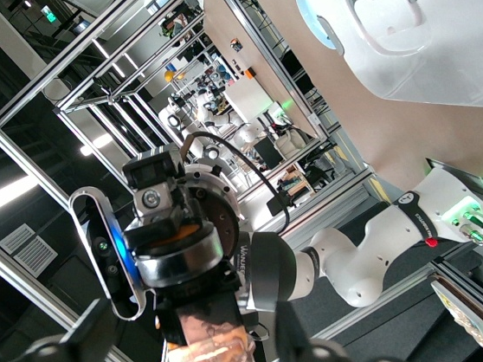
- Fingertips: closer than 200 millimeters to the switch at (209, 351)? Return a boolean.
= true
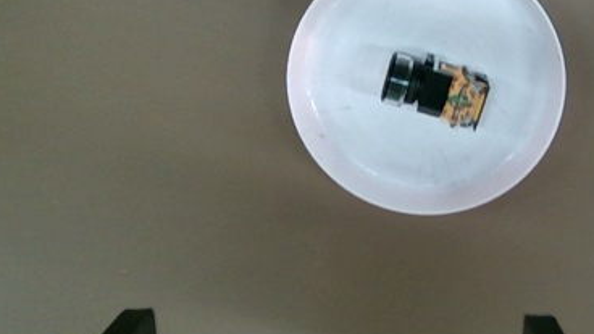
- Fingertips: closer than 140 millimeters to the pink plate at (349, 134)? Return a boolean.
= false
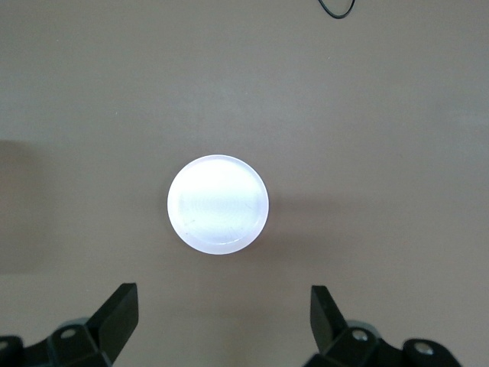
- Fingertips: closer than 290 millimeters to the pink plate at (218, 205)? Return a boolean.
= false
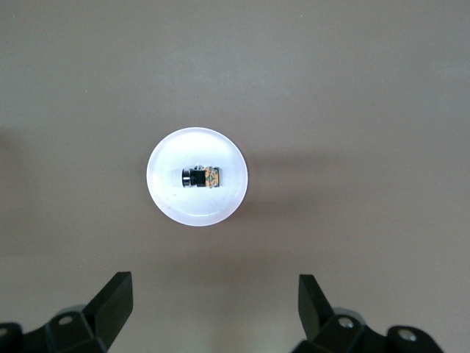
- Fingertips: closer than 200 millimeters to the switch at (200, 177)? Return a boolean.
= false
